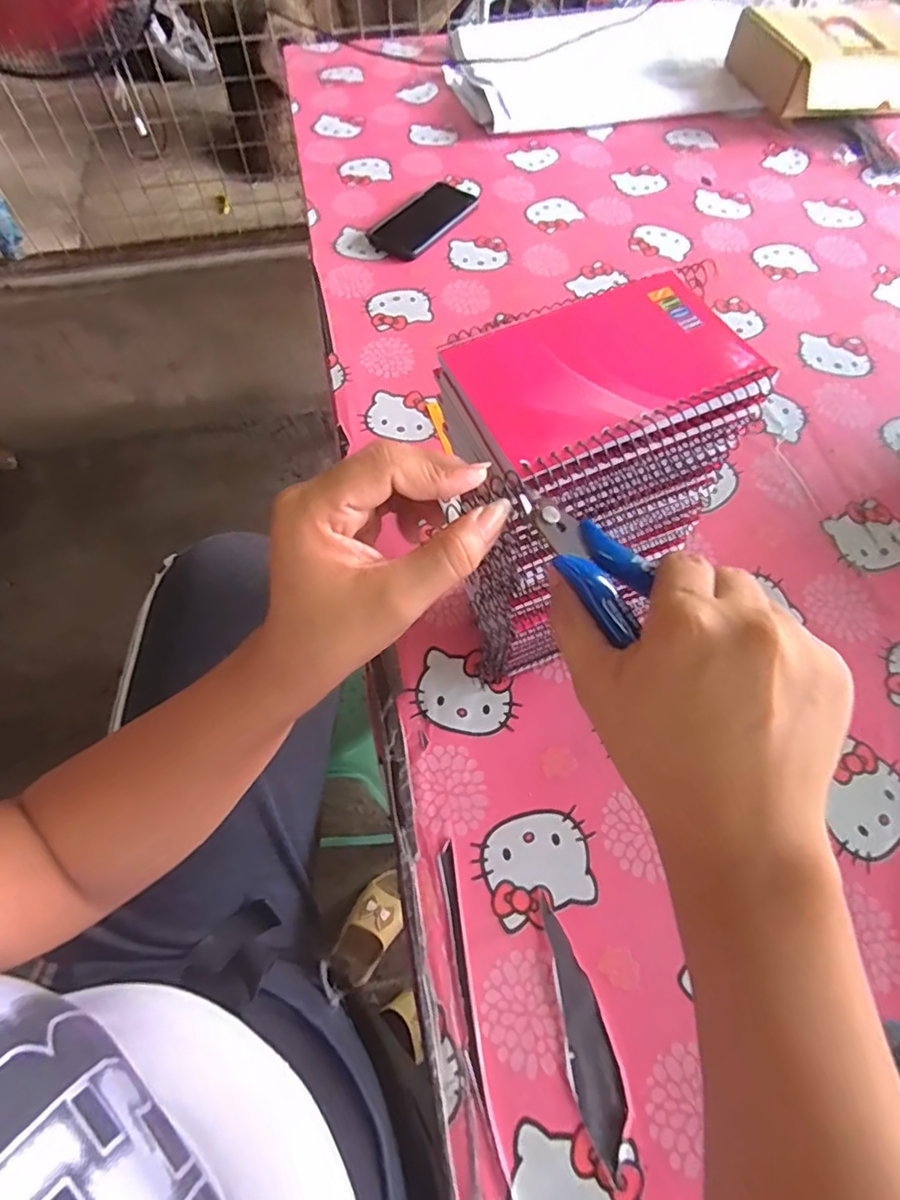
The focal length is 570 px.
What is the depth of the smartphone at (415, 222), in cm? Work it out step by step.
Edges: (380, 253), (460, 189)
Real size across the view ≈ 14.1 cm
Size in pixels = √((460 − 380)² + (253 − 189)²) = 102 px
Depth = focal length × real size ÷ size in pixels = 570 × 14.1 ÷ 102 = 78.8 cm
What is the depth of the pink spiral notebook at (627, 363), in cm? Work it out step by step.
Edges: (450, 443), (733, 331)
Real size across the view ≈ 13.8 cm
Size in pixels = √((733 − 450)² + (443 − 331)²) = 304 px
Depth = focal length × real size ÷ size in pixels = 570 × 13.8 ÷ 304 = 25.9 cm
